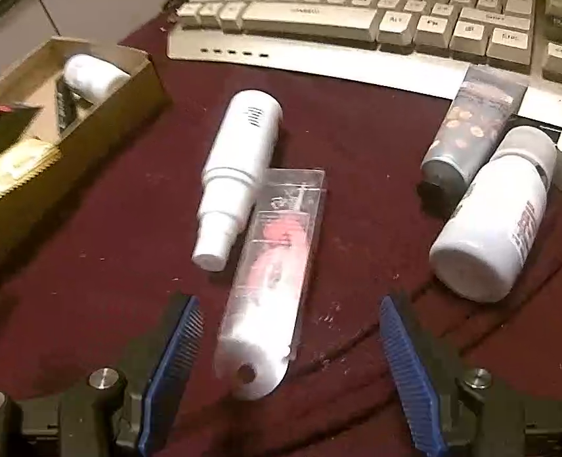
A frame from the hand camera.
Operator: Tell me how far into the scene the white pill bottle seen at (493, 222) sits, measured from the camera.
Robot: It's roughly 12.9 cm from the lens.
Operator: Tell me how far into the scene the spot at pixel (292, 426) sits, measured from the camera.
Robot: It's roughly 13.7 cm from the lens.
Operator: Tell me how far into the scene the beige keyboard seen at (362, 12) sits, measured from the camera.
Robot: It's roughly 23.7 cm from the lens.
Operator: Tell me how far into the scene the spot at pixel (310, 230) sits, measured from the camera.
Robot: It's roughly 16.9 cm from the lens.
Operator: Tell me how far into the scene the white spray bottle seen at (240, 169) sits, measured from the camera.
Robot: It's roughly 18.3 cm from the lens.
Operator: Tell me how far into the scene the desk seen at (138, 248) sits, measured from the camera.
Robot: It's roughly 20.3 cm from the lens.
